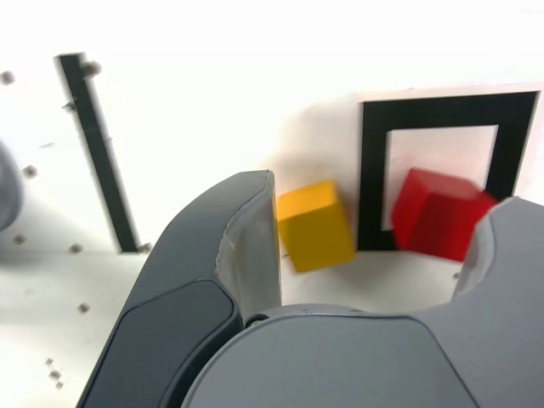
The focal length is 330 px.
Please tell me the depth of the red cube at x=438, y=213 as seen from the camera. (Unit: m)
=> Measured from the camera, the red cube at x=438, y=213 is 0.180 m away.
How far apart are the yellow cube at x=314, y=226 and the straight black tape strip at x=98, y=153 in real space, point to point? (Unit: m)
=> The actual distance between the yellow cube at x=314, y=226 and the straight black tape strip at x=98, y=153 is close to 0.162 m.
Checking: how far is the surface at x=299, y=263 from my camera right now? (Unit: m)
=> From where the picture was taken, the surface at x=299, y=263 is about 0.211 m away.
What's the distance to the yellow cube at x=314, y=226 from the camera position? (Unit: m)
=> The yellow cube at x=314, y=226 lies at roughly 0.199 m from the camera.
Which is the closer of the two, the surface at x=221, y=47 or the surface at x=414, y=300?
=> Looking at the surface at x=221, y=47 and the surface at x=414, y=300, the camera sits closer to the surface at x=221, y=47.
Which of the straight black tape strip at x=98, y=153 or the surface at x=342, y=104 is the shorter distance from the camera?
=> Of the straight black tape strip at x=98, y=153 and the surface at x=342, y=104, the shallower in depth is the surface at x=342, y=104.
